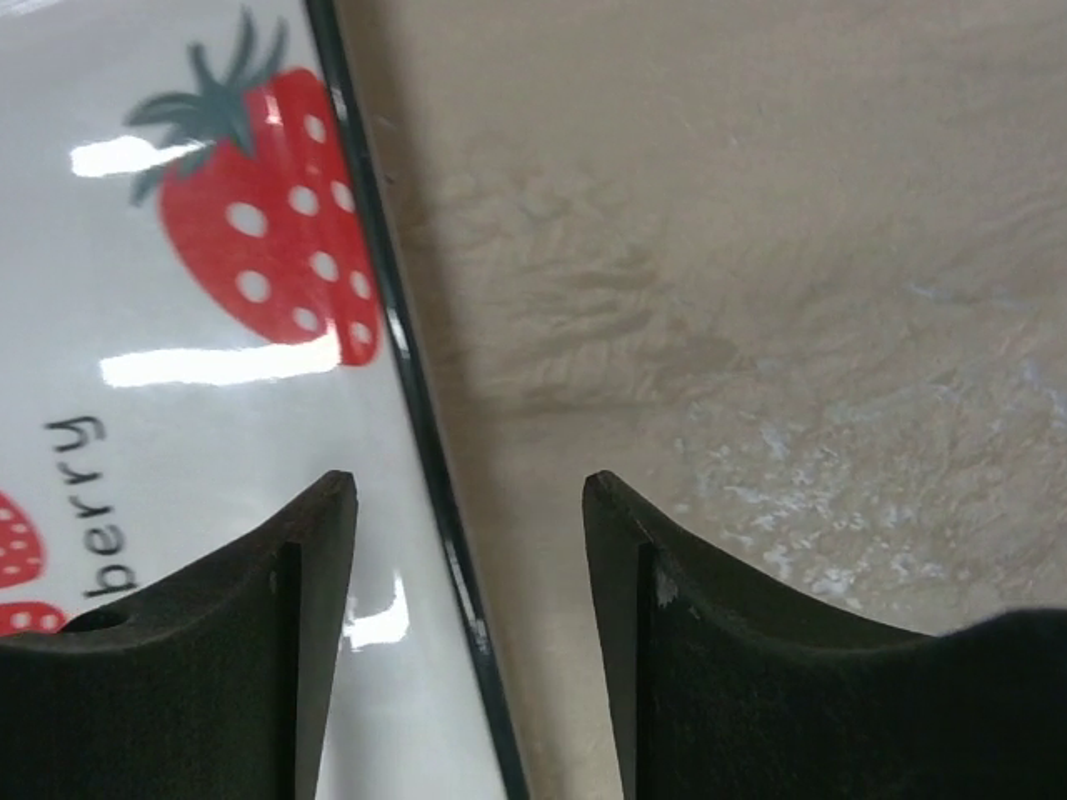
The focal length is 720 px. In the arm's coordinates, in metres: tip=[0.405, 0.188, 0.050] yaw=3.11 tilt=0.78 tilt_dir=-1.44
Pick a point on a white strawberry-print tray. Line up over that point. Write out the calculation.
White strawberry-print tray: pixel (77, 342)
Spot straight below the gripper: (492, 455)
Gap right in the image ≈ -0.111 m
Gap up in the image ≈ 0.029 m
Image right, in the arm's axes = (cos(yaw), sin(yaw)) = (cos(3.11), sin(3.11)) = (-1.000, 0.032)
Image up, in the arm's axes = (-sin(yaw), cos(yaw)) = (-0.032, -1.000)
Move = gap right × image right + gap up × image up = -0.111 × (-1.000, 0.032) + 0.029 × (-0.032, -1.000) = (0.110, -0.033) m
Goal = tip + move = (0.405, 0.188) + (0.110, -0.033) = (0.515, 0.155) m
Length of the move = √(0.110² + (-0.033)²) = 0.115 m
Lined up already (within 0.02 m)? 0.115 ≥ 0.02, so no
